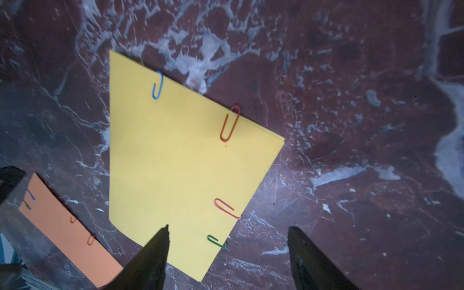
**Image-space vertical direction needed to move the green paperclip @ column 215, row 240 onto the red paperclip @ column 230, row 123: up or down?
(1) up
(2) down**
(1)

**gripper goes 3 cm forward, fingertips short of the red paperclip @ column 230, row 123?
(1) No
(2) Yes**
(2)

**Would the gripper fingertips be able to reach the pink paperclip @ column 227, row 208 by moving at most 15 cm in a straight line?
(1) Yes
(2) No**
(1)

